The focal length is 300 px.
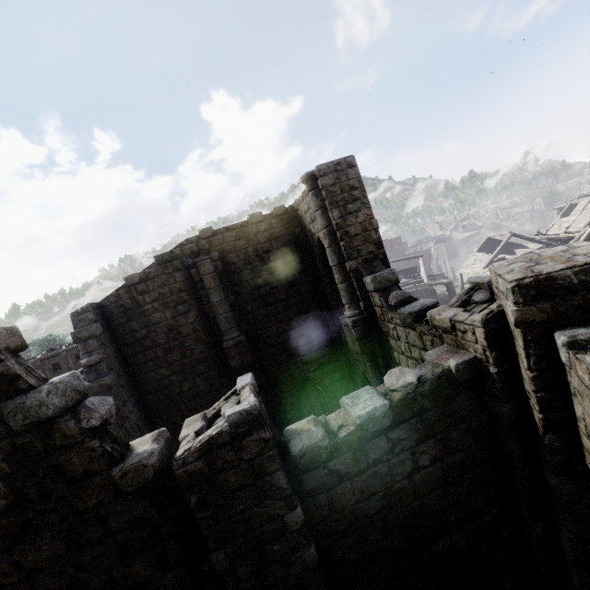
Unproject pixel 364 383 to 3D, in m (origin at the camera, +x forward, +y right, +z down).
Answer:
(13.24, 3.12, 3.95)

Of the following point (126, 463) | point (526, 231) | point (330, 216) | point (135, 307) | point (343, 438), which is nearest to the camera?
point (126, 463)

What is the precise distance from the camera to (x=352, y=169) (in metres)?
9.01

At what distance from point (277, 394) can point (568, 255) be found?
12339mm

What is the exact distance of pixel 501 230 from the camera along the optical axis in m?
70.7

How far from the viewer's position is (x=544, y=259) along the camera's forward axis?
171 inches

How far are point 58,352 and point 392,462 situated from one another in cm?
3880

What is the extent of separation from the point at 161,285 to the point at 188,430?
9.45 metres

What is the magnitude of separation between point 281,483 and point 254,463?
518mm

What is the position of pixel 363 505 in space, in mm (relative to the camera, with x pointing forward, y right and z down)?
(4949, 1152, 3534)

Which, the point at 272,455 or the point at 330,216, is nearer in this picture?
the point at 272,455

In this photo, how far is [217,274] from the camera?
12852 mm

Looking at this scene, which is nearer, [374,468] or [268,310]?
[374,468]

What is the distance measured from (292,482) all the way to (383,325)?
217 inches

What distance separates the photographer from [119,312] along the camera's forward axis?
494 inches

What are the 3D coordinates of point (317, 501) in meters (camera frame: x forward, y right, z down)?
(4.79, 0.37, 3.36)

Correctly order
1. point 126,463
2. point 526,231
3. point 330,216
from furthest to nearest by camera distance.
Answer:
1. point 526,231
2. point 330,216
3. point 126,463

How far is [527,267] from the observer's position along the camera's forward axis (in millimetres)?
4238

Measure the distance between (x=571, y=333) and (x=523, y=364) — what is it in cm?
85

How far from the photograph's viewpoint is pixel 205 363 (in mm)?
13453

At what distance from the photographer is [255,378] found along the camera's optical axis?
13.5 meters

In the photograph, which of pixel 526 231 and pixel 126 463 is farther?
pixel 526 231

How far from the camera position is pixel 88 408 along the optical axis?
411cm
